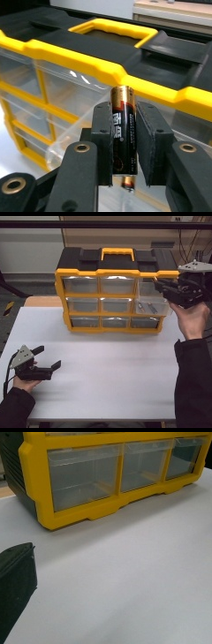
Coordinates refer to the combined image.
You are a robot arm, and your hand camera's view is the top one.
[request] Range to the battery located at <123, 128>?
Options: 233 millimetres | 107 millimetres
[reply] 107 millimetres
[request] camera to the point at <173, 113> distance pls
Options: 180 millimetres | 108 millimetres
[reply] 180 millimetres
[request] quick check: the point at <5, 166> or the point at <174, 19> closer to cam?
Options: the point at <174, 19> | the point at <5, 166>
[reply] the point at <5, 166>
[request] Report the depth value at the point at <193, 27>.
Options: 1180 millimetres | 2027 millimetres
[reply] 1180 millimetres
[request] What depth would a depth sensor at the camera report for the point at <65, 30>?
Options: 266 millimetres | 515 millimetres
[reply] 266 millimetres
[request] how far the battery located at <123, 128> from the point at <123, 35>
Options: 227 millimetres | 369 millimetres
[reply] 227 millimetres
